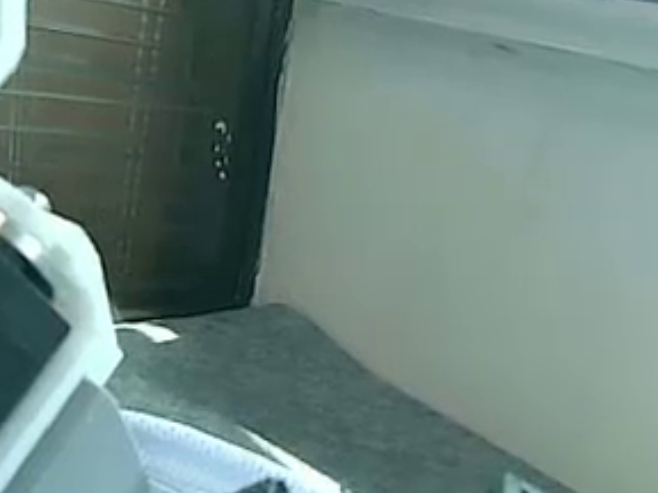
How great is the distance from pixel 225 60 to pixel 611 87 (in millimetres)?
310

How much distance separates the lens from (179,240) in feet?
2.580

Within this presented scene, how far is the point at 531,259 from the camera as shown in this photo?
59.8cm

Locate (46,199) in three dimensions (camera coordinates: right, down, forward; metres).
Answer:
(-0.194, -0.032, 0.722)

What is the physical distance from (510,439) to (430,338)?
8.8 cm

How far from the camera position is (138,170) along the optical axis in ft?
2.473

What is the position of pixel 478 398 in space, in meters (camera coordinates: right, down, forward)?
(0.094, 0.095, 0.639)

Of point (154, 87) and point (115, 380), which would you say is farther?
point (154, 87)

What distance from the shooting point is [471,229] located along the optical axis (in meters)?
0.633

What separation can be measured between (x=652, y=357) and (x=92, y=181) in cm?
40.6

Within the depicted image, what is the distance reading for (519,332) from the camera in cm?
60.9

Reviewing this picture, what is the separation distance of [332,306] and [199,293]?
118 millimetres

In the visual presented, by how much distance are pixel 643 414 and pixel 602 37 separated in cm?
19.9

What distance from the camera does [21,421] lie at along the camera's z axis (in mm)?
179

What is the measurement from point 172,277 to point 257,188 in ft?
0.308

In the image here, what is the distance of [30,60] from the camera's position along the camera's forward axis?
69.1 cm

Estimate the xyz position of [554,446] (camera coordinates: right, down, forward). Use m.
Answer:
(0.132, 0.117, 0.594)

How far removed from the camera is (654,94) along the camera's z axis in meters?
0.526

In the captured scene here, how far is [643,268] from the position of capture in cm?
53.9
